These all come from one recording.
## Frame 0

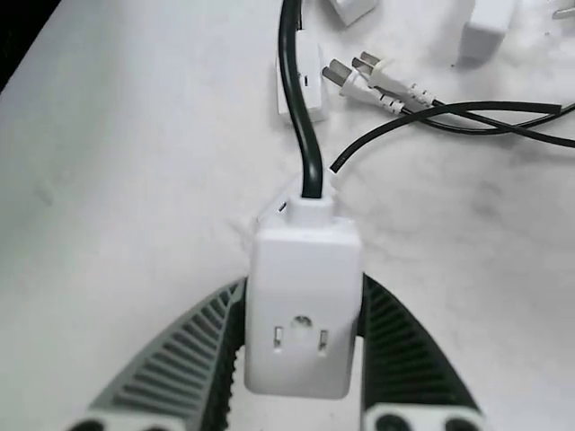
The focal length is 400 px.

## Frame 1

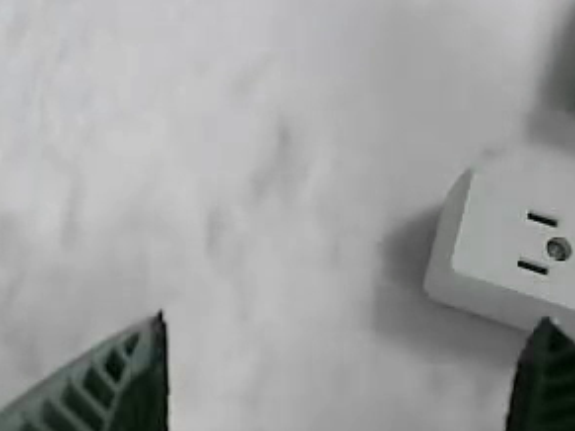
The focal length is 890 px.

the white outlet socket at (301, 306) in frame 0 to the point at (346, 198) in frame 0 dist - 16.0cm.
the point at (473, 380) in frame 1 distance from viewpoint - 21.6cm.
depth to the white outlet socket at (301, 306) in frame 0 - 10.7cm.
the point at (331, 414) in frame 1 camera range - 21.0cm.
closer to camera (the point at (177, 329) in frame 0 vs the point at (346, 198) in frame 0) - The point at (177, 329) in frame 0.
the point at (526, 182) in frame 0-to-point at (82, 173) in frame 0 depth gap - 11.9cm.
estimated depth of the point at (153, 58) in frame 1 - 24.0cm.
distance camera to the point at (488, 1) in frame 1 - 25.7cm.
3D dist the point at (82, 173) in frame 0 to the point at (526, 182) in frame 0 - 32.6cm.
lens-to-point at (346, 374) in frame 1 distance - 21.4cm.
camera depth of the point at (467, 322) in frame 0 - 23.1cm.
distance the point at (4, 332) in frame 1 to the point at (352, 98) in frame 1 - 10.8cm.
